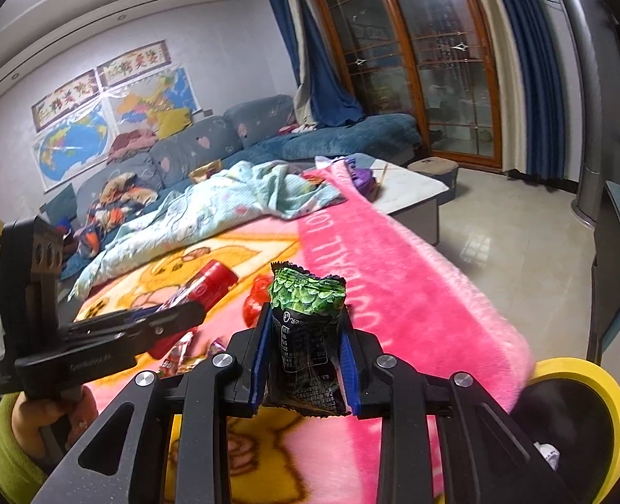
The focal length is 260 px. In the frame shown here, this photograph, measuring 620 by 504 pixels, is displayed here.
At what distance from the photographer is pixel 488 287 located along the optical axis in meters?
0.892

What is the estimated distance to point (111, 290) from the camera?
529mm

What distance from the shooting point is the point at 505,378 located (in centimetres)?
16.5

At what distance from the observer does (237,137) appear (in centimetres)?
259.7

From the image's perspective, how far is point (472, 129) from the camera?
5.890 feet

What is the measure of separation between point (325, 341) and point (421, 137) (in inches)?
102.30

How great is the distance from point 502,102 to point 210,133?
2.703 meters

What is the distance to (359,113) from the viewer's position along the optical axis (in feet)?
7.160

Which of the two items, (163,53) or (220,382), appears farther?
(163,53)

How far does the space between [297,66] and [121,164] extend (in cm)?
206.7

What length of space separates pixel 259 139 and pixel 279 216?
2.508 meters

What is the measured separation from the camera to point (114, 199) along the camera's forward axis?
5.453 ft

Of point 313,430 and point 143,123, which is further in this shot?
point 143,123

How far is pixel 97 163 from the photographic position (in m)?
1.909

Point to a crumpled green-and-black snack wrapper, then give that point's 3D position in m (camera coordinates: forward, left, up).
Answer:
[308,337], at (0.100, 0.000, -0.034)

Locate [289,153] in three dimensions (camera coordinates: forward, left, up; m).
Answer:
(2.098, 0.169, 0.837)

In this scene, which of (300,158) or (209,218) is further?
(300,158)

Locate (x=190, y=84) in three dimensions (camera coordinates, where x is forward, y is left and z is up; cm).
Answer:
(232.7, 138.6, 195.5)
